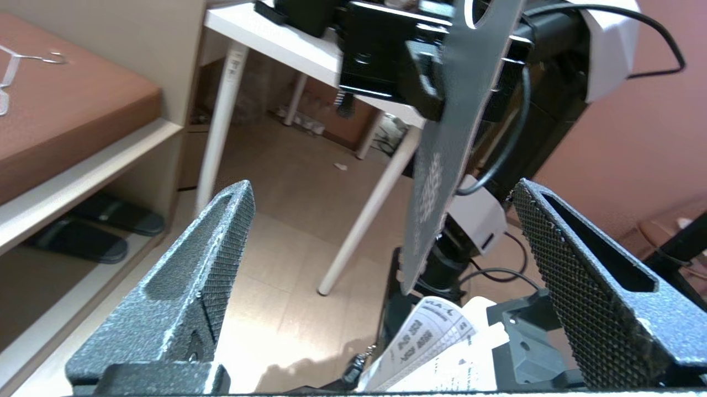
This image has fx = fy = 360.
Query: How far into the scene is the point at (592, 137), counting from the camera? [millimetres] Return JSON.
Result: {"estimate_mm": 1887}
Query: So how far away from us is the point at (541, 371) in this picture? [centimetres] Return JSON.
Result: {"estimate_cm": 25.5}
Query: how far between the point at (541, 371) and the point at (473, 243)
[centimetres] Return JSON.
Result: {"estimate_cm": 31.1}
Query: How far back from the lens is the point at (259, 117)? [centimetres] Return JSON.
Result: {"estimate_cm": 187.4}
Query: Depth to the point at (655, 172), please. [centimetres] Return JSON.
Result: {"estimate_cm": 193.6}
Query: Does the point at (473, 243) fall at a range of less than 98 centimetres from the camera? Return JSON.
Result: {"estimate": true}
